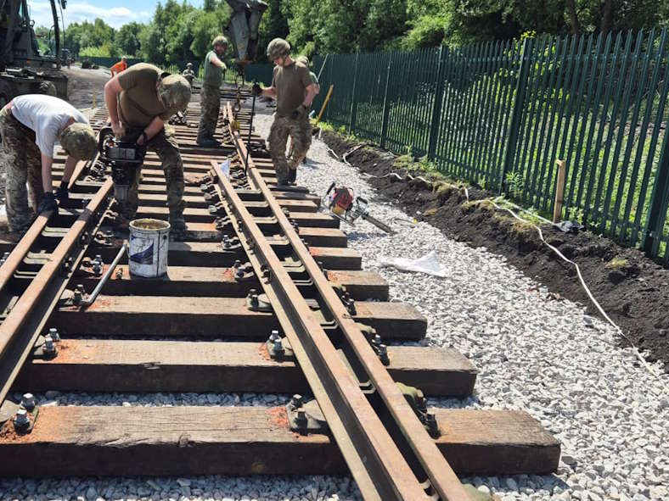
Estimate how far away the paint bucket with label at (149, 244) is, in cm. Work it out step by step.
Opposite edges: (149, 218), (149, 278)
Actual span ≈ 39.2 cm
Span in the image = 278 - 218 = 60 px
Focal length ≈ 640 px
Depth = focal length × actual span / span in the image = 640 × 39.2 / 60 = 418.1 cm
